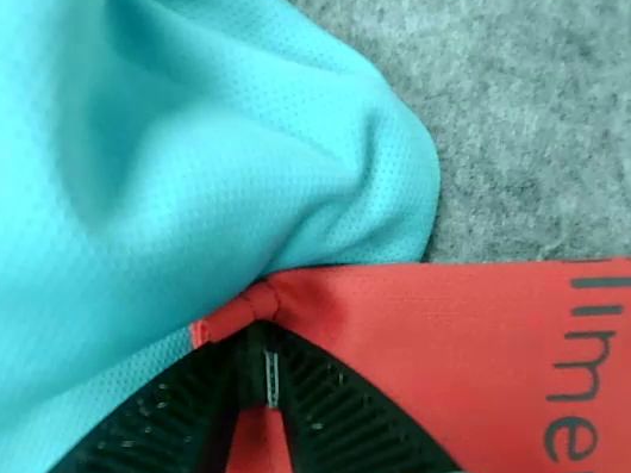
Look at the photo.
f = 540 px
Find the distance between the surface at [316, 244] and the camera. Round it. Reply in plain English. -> The range from the camera to the surface at [316, 244] is 5 inches.
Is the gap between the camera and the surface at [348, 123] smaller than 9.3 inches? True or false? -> true
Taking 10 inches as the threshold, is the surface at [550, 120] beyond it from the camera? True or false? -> false
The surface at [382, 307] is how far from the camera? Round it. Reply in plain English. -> The distance from the camera to the surface at [382, 307] comes out to 5 inches.
